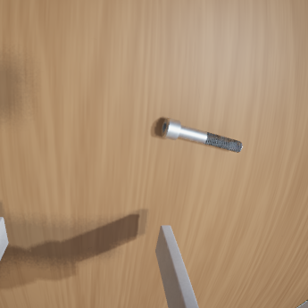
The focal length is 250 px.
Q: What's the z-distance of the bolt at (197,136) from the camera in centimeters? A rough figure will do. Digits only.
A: 15
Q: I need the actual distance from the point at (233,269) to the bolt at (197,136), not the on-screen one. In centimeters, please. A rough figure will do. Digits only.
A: 14
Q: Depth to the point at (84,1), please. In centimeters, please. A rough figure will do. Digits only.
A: 12
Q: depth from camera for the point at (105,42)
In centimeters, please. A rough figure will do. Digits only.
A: 13
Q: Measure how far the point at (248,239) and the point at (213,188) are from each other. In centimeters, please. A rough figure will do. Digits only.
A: 7
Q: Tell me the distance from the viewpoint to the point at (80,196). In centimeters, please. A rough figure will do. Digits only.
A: 16
